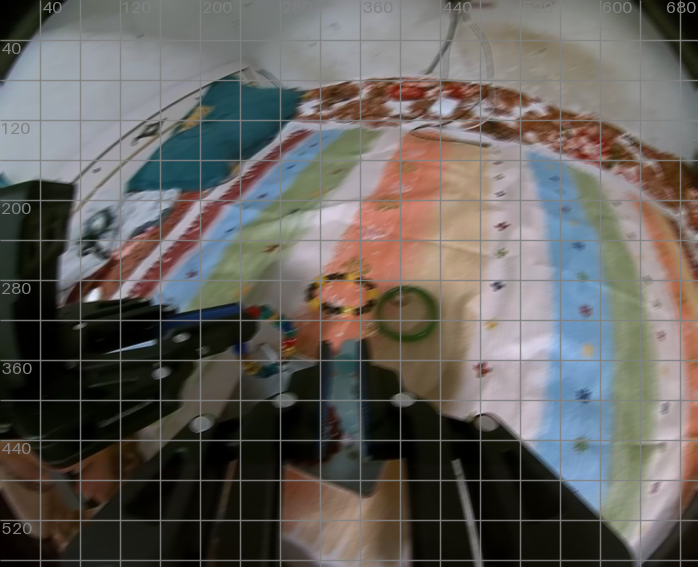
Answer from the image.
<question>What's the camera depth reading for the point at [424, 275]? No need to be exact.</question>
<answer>34cm</answer>
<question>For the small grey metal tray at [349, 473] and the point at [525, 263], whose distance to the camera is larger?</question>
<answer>The point at [525, 263]</answer>
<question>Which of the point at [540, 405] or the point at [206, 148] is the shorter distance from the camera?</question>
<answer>The point at [540, 405]</answer>
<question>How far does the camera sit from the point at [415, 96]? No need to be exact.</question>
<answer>73cm</answer>
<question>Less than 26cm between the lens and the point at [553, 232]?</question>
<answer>No</answer>
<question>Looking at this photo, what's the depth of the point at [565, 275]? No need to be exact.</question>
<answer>29cm</answer>
